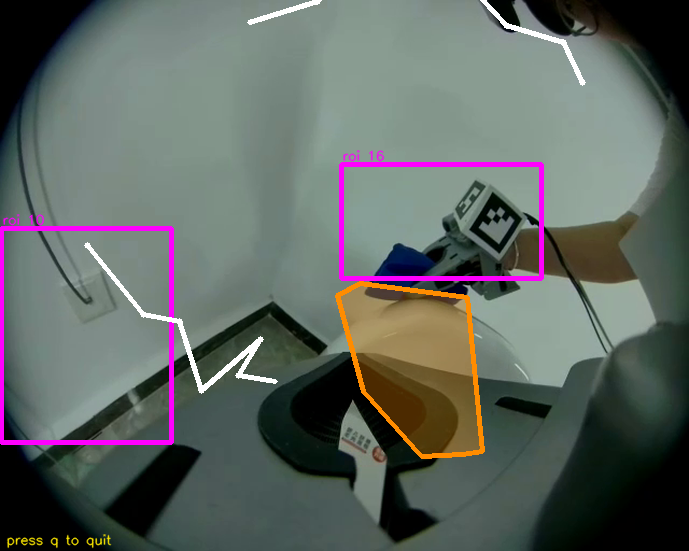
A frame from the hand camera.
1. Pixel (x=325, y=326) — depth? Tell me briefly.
Maybe 687 millimeters.
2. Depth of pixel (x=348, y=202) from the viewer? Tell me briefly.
Approximately 503 millimeters.
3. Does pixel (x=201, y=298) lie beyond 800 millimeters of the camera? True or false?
false
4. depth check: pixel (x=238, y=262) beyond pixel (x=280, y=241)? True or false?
false
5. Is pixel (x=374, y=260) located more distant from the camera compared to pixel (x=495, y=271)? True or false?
true
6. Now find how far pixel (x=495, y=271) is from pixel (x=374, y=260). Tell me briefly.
376 millimeters or so.
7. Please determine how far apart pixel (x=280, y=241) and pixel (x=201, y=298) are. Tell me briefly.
Approximately 333 millimeters.
